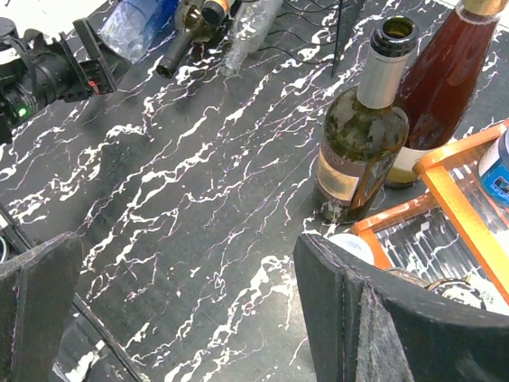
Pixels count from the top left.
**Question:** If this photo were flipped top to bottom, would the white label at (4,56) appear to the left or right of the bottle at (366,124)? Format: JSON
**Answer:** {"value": "left"}

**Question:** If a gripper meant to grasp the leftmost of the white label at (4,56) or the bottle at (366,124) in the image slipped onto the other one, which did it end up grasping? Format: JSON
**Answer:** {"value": "the bottle"}

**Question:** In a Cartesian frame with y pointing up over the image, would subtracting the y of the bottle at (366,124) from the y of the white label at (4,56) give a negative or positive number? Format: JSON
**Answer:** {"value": "positive"}

